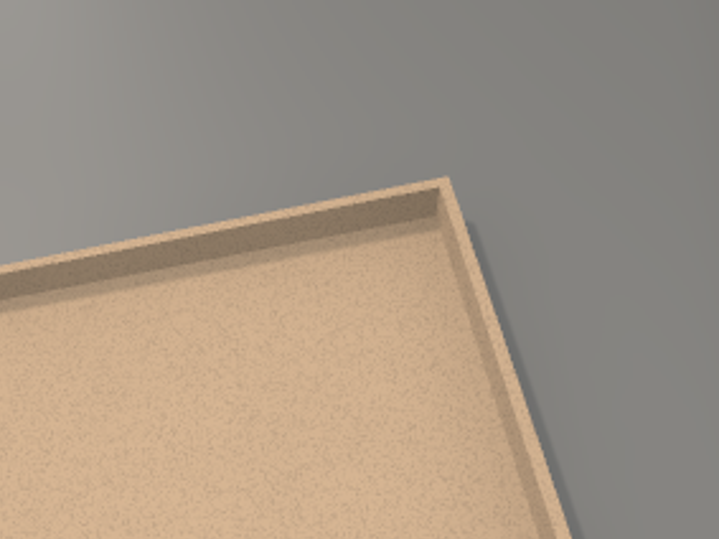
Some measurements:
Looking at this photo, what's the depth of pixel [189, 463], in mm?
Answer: About 240 mm from the camera.
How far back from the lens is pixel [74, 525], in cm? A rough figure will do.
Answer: Approximately 23 cm.
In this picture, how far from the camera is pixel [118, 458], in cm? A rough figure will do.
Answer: 24 cm or so.
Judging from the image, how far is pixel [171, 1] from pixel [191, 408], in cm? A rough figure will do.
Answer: My estimate is 19 cm.
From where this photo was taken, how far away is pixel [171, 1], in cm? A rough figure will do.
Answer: Estimated at 36 cm.
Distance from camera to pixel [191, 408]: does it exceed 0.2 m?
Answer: Yes.
